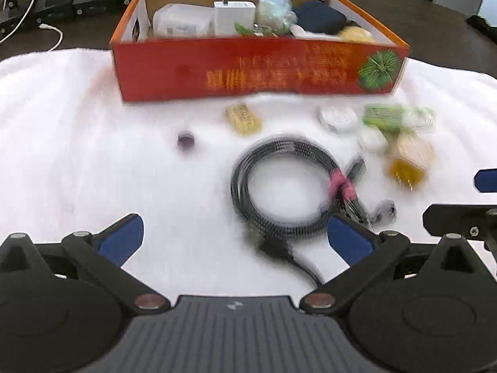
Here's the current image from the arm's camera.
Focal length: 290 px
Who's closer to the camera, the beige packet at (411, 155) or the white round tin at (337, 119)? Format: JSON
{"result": "beige packet"}

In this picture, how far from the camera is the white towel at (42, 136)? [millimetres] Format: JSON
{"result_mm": 247}

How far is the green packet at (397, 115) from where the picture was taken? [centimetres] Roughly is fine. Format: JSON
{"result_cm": 24}

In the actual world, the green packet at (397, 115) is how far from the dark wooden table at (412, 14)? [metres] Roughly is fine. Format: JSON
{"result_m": 0.65}

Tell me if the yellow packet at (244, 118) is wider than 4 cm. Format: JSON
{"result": false}

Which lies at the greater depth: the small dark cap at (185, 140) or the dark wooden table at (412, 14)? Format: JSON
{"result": "dark wooden table"}

